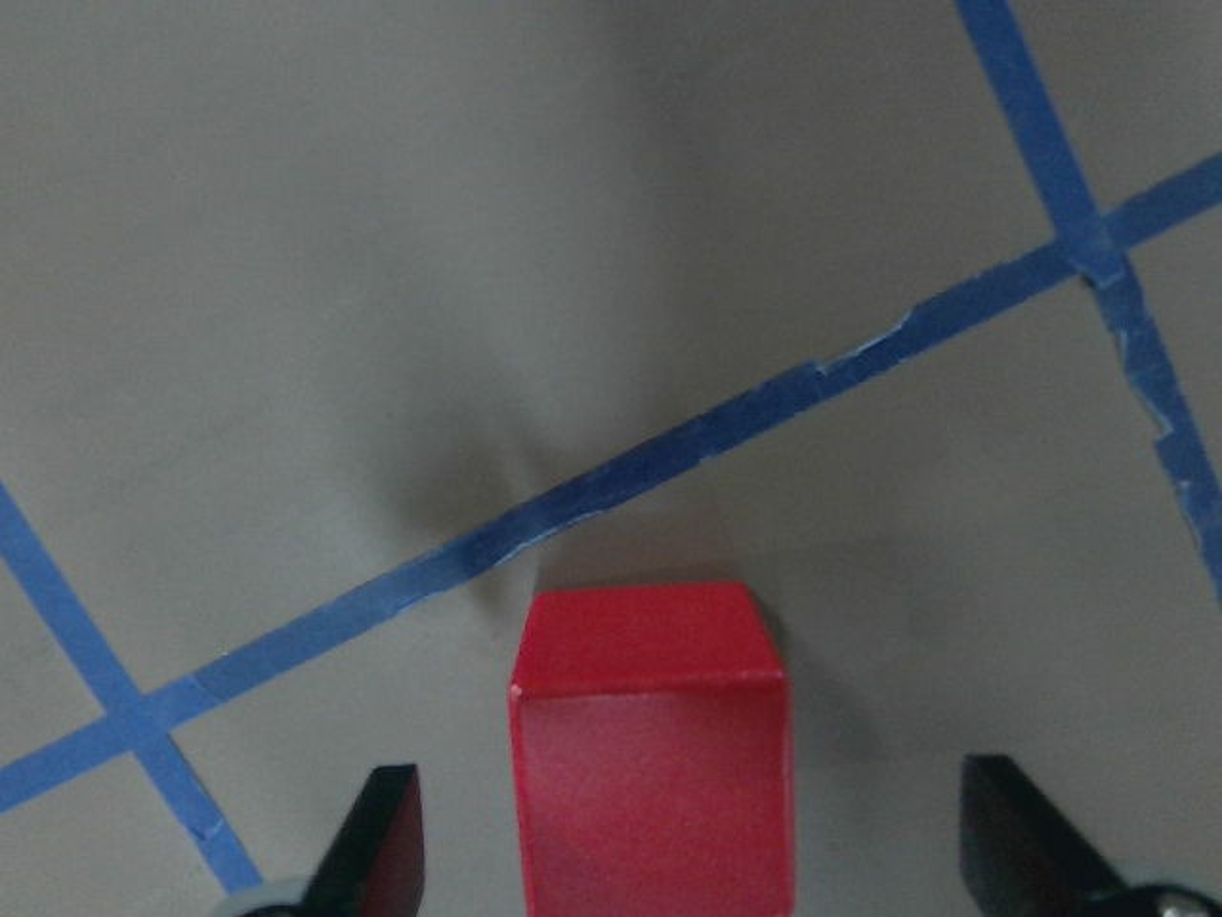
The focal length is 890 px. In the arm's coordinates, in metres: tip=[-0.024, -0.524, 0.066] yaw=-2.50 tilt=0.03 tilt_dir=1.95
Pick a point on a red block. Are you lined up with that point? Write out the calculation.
Red block: at (652, 688)
Spot straight below the gripper: (684, 779)
Error right in the picture ≈ -0.006 m
Error up in the picture ≈ 0.019 m
Picture right, in the arm's axes = (cos(yaw), sin(yaw)) = (cos(-2.50), sin(-2.50)) = (-0.801, -0.598)
Picture up, in the arm's axes = (-sin(yaw), cos(yaw)) = (0.598, -0.801)
Move = error right * picture right + error up * picture up = -0.006 * (-0.801, -0.598) + 0.019 * (0.598, -0.801) = (0.016, -0.012) m
Target = tip + move = (-0.024, -0.524) + (0.016, -0.012) = (-0.008, -0.536) m
Length of the move = sqrt(0.016^2 + (-0.012)^2) = 0.02000 m
Lined up (within 0.02 m)? 0.02000 >= 0.02, so no
